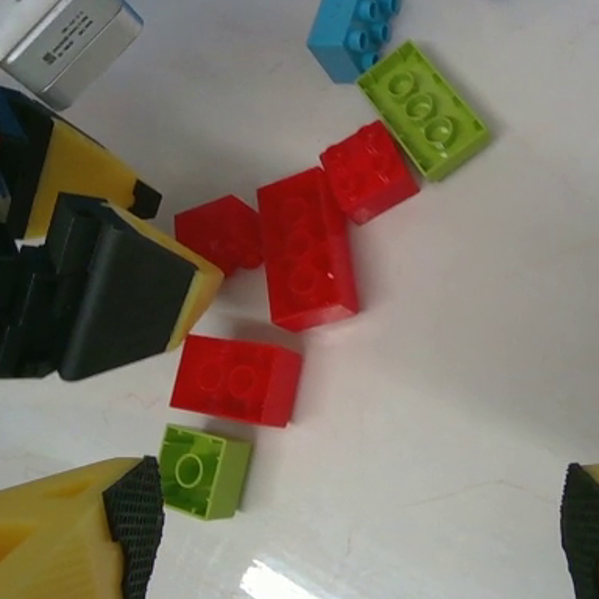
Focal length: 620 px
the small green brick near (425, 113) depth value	10 inches
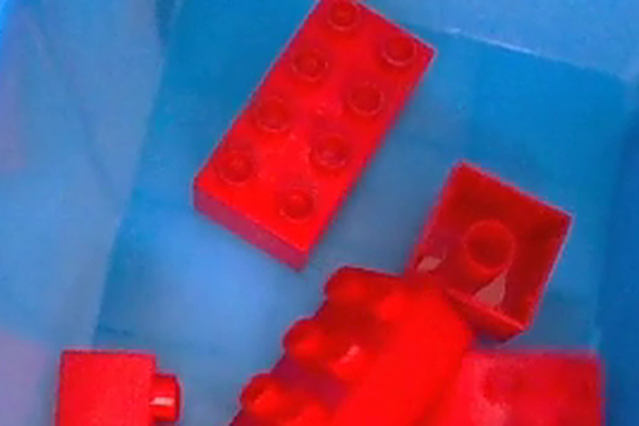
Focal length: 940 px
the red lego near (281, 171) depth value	9 inches
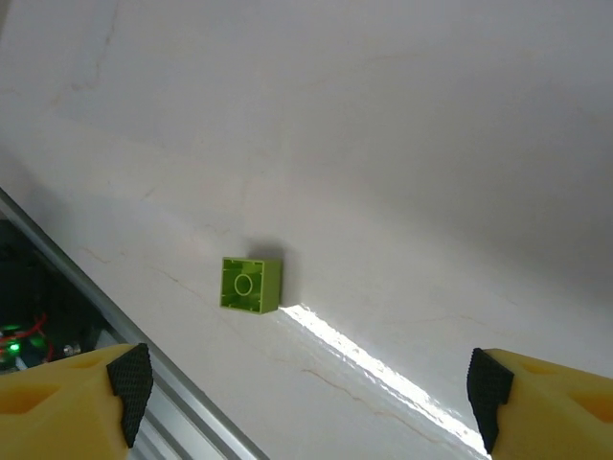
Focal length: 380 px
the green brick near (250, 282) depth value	9 inches
